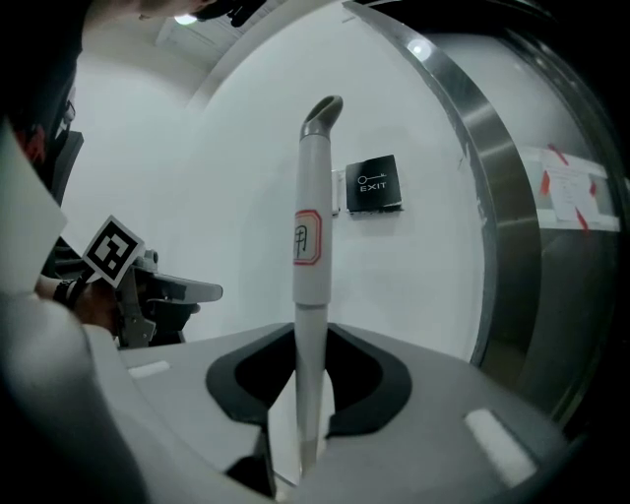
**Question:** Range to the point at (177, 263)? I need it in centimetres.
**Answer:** Around 75.7 centimetres.

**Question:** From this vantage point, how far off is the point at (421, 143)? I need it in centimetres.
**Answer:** The point at (421, 143) sits about 17.8 centimetres away.

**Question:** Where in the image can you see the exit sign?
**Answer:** (374, 184)

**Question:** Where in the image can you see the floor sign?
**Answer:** There isn't a floor sign in this view.

